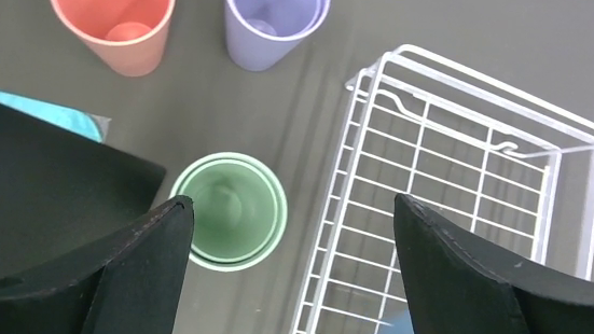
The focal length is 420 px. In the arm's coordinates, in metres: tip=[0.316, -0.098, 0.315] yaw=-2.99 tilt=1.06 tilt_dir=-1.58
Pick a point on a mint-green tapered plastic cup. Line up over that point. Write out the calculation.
Mint-green tapered plastic cup: at (232, 222)
Where the gripper would land: (214, 216)
Gap right in the image ≈ 0.018 m
Gap up in the image ≈ -0.007 m
Image right, in the arm's axes = (cos(yaw), sin(yaw)) = (cos(-2.99), sin(-2.99)) = (-0.989, -0.151)
Image up, in the arm's axes = (-sin(yaw), cos(yaw)) = (0.151, -0.989)
Move = gap right × image right + gap up × image up = 0.018 × (-0.989, -0.151) + (-0.007) × (0.151, -0.989) = (-0.019, 0.004) m
Target = tip + move = (0.316, -0.098) + (-0.019, 0.004) = (0.297, -0.094) m
Length of the move = √((-0.019)² + 0.004²) = 0.019 m
Already lined up (within 0.02 m)? 0.019 < 0.02, so yes
